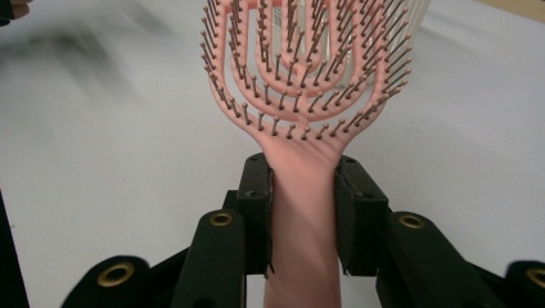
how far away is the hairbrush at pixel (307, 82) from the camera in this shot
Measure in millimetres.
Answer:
83 mm
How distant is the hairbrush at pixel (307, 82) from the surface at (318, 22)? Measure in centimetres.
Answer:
1.8 cm
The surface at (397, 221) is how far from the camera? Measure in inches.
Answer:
2.6 in
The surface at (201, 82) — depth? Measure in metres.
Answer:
0.277 m
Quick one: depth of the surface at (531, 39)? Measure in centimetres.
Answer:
27.7 cm
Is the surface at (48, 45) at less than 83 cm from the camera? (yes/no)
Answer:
yes
